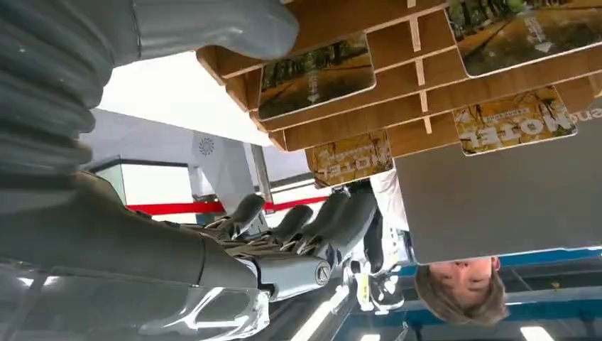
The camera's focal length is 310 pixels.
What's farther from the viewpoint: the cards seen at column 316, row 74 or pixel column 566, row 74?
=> pixel column 566, row 74
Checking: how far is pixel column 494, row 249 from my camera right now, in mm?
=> 296
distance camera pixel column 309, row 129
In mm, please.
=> 220
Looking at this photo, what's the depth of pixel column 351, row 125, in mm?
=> 208
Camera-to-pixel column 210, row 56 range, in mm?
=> 157
